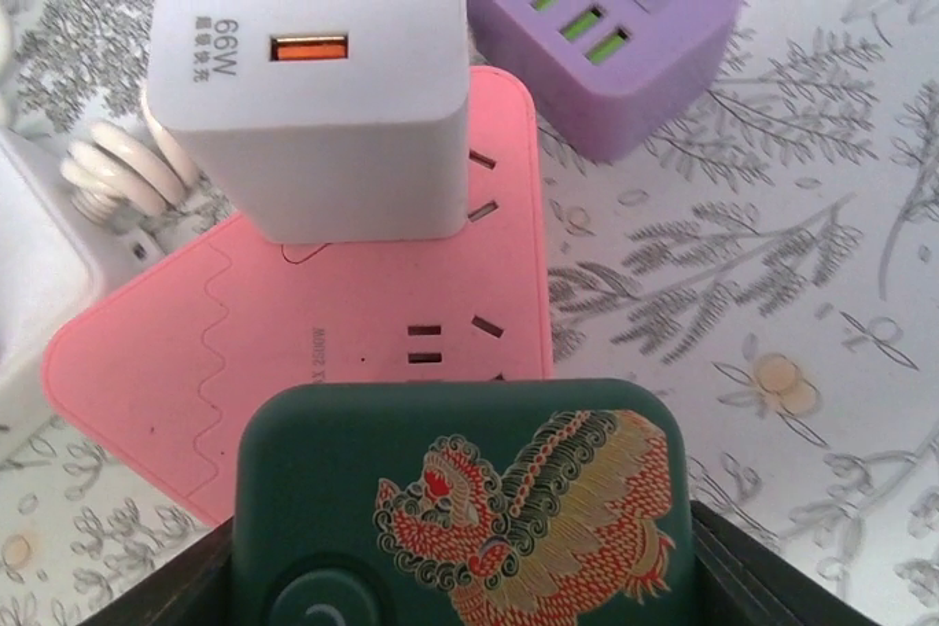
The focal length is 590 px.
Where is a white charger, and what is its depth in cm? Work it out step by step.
Pixel: (308, 92)
Endpoints: (158, 122), (467, 122)
Size in the image = 467 − 158 = 309 px
Real size ≈ 4.5 cm
Depth = focal length × real size / size in the image = 590 × 4.5 / 309 = 8.6 cm
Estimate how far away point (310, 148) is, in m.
0.091
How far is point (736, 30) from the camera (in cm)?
17.5
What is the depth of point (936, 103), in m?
0.161
